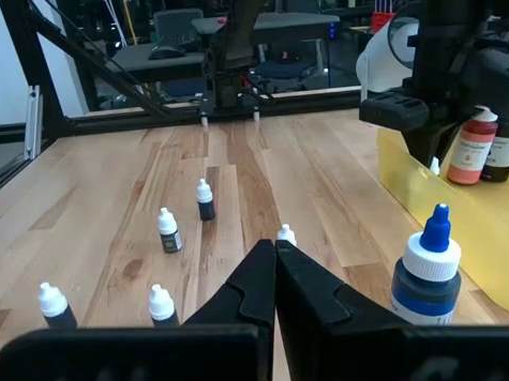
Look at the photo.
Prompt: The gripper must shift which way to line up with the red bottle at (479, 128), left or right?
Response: Right, that's it.

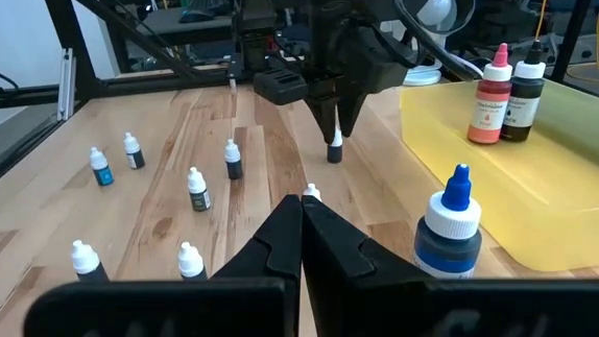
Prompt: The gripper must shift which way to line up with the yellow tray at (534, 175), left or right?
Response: Right, that's it.

